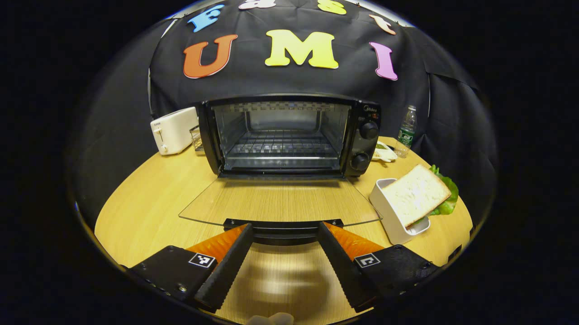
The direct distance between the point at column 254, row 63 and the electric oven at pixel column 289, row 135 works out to 42.3cm.
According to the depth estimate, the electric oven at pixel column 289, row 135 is 41.3cm from the camera.
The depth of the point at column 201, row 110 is 19.3cm.
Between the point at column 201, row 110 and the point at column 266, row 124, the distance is 26.4cm.
